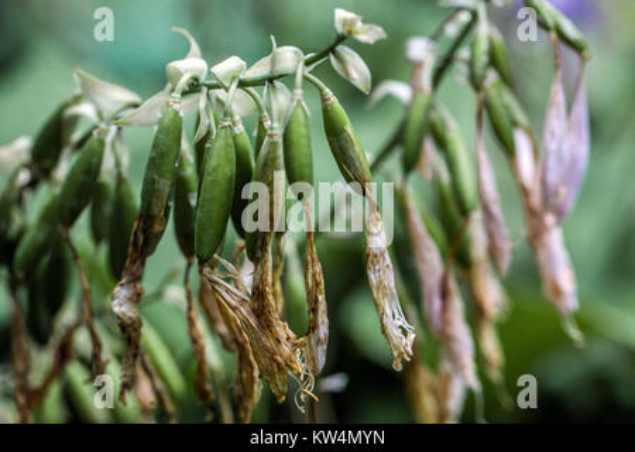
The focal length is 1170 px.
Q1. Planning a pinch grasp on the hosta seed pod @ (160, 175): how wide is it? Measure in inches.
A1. I'd say 0.2 inches.

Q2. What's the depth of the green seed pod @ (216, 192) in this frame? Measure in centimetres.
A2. Maybe 22.5 centimetres.

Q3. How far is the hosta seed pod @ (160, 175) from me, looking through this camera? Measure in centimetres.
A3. About 22.9 centimetres.

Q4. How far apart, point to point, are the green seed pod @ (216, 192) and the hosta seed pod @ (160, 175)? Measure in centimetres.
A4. Somewhere around 1.3 centimetres.

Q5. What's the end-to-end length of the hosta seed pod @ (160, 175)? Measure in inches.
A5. Approximately 1.1 inches.

